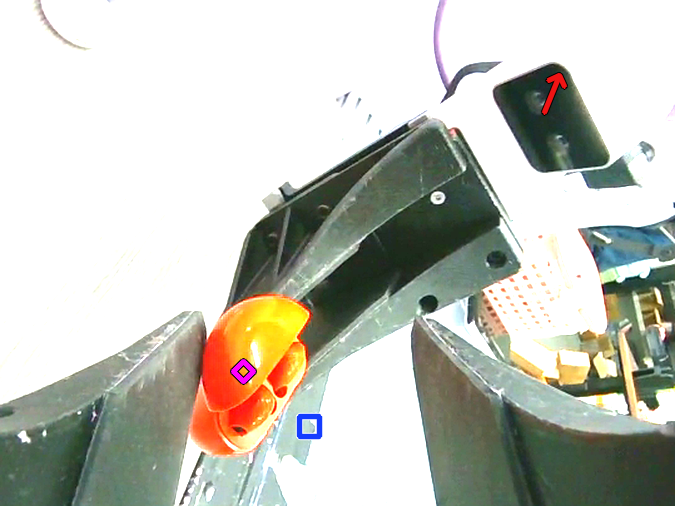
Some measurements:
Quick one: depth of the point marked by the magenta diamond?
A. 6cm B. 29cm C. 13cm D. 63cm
C
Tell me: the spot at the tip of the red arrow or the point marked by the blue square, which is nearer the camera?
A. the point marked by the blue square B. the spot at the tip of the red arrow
B
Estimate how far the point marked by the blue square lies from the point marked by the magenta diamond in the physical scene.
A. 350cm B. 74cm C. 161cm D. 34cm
D
